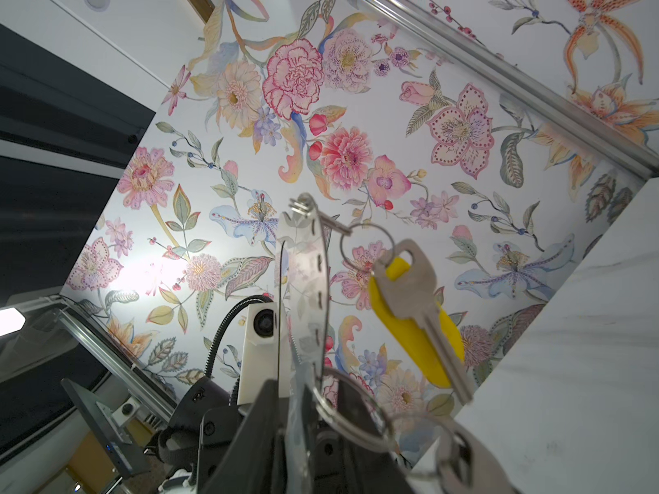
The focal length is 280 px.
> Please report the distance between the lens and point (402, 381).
Estimated at 662 millimetres.
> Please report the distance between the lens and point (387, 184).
Estimated at 632 millimetres.
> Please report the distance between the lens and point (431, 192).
Estimated at 627 millimetres.
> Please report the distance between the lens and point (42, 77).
Estimated at 1540 millimetres.
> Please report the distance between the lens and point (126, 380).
Estimated at 682 millimetres.
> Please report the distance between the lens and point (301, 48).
Estimated at 623 millimetres.
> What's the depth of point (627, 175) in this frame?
Point (627, 175) sits about 593 millimetres away.
